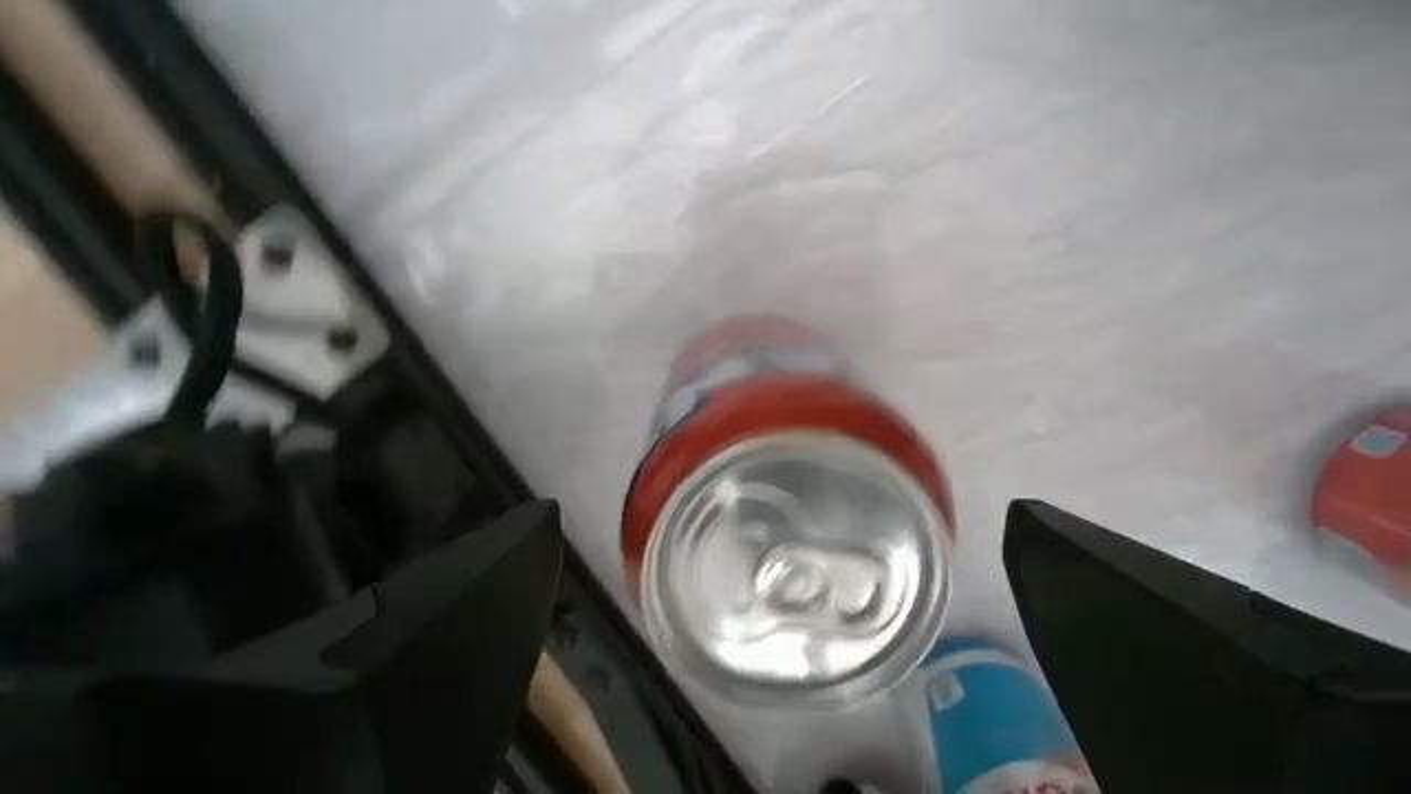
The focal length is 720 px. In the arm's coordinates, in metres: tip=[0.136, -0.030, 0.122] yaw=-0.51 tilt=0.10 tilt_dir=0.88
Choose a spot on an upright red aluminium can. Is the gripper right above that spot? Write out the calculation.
Upright red aluminium can: at (785, 541)
Going straight down, the gripper lands at: (771, 505)
Gap right in the picture ≈ 0.002 m
Gap up in the picture ≈ -0.006 m
Picture right, in the arm's axes = (cos(yaw), sin(yaw)) = (cos(-0.51), sin(-0.51)) = (0.873, -0.488)
Picture up, in the arm's axes = (-sin(yaw), cos(yaw)) = (0.488, 0.873)
Move = gap right × picture right + gap up × picture up = 0.002 × (0.873, -0.488) + (-0.006) × (0.488, 0.873) = (-0.001, -0.006) m
New position = tip + move = (0.136, -0.030) + (-0.001, -0.006) = (0.135, -0.036) m
Length of the move = √((-0.001)² + (-0.006)²) = 0.006 m
Lined up (within 0.02 m)? 0.006 < 0.02, so yes
